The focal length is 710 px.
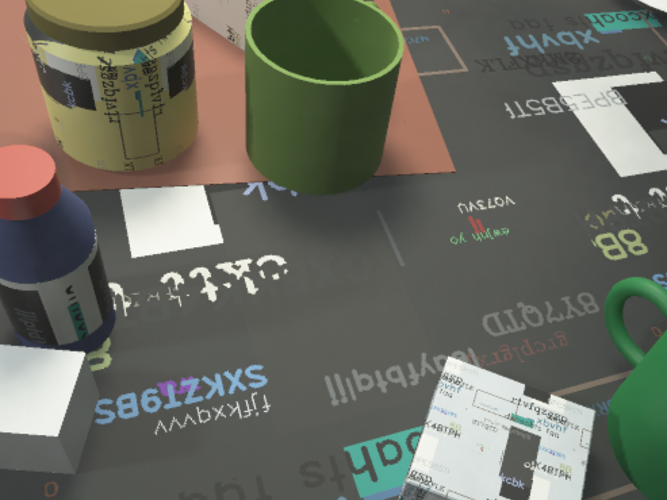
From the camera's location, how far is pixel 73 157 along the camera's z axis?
1.467 feet

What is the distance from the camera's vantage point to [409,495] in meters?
0.324

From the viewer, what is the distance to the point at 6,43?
1.701 feet

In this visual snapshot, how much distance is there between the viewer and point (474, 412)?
339 mm

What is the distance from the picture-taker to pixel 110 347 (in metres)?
0.376

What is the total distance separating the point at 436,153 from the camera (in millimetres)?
493

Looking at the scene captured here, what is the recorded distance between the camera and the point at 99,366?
0.369 meters

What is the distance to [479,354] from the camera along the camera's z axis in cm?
39.2
